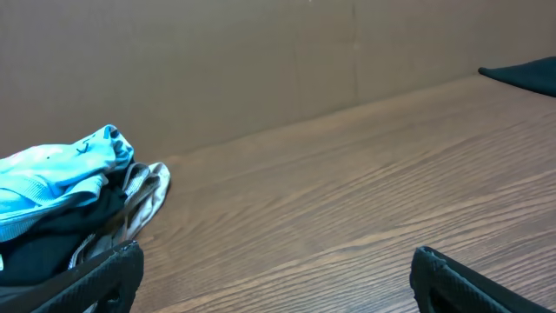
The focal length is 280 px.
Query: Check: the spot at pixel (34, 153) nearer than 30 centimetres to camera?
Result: No
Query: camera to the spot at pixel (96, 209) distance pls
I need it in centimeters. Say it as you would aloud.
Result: Thirty centimetres
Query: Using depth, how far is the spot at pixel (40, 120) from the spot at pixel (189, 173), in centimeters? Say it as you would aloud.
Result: Twenty-eight centimetres
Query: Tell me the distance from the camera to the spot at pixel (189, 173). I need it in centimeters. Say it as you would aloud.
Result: Fifty-two centimetres
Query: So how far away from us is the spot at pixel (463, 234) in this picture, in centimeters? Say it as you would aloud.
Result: Thirty centimetres
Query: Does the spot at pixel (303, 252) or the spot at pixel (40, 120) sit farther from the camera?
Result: The spot at pixel (40, 120)
